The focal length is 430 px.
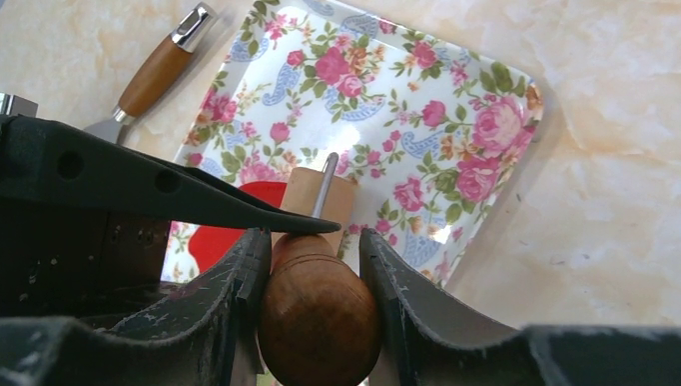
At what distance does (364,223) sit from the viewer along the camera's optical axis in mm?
268

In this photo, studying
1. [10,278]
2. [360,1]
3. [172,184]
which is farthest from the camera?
[360,1]

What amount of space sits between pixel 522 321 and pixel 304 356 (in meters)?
0.172

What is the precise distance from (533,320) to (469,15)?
0.581 feet

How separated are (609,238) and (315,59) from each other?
0.207 m

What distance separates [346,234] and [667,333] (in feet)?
0.780

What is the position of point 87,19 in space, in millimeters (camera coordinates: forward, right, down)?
(417, -254, -174)

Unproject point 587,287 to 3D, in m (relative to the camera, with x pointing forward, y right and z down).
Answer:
(0.219, 0.123, 0.047)

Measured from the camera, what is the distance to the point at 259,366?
0.380ft

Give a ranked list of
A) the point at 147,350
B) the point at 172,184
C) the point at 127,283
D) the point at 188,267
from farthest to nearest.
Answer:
the point at 188,267
the point at 127,283
the point at 172,184
the point at 147,350

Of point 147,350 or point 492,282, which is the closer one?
point 147,350

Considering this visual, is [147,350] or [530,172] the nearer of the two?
[147,350]

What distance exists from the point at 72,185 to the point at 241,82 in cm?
22.5

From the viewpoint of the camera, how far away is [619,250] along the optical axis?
21.5cm

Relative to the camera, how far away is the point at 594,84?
22.7 cm

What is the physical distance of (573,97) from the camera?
23.0 cm

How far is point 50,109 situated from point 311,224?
1.275 ft

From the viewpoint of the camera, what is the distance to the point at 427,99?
10.26 inches

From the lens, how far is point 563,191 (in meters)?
0.228

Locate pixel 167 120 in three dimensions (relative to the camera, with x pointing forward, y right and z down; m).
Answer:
(0.354, -0.145, -0.061)

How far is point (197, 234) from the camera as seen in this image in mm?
321

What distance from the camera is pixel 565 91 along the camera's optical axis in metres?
0.232

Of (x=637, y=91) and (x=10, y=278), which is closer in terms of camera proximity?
(x=10, y=278)
